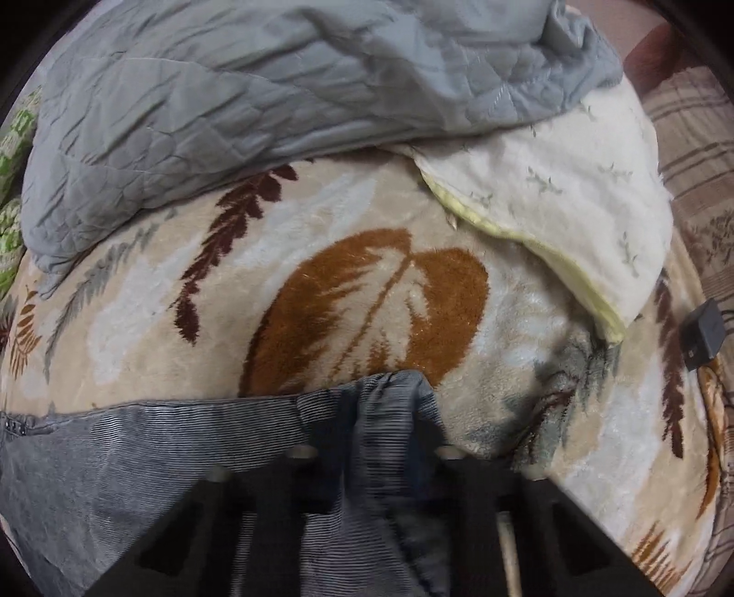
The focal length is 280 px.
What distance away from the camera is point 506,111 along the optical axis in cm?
12.6

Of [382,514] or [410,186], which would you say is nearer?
[382,514]

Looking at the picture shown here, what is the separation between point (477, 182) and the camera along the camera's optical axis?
164 mm

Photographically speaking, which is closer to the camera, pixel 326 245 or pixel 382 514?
pixel 382 514

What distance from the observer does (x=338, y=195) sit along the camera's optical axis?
184 mm

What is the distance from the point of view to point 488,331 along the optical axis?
0.147 meters

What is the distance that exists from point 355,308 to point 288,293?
40 millimetres

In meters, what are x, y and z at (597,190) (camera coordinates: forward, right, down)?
(0.115, 0.137, -0.081)

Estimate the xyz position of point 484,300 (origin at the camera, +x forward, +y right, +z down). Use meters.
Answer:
(0.153, 0.065, -0.013)

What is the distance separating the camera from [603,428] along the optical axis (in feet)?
0.371

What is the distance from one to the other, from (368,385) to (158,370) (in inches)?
5.29

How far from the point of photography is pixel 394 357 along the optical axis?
14.4cm

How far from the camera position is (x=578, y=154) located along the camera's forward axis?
0.117 metres

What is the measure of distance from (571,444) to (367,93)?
0.750 feet

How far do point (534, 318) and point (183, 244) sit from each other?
0.245 m

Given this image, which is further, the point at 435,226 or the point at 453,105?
the point at 435,226

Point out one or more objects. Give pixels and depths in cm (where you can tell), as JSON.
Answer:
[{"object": "blanket", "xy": [367, 294], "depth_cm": 15.7}, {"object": "quilt", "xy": [253, 92]}]

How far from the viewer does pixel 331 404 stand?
0.129 meters
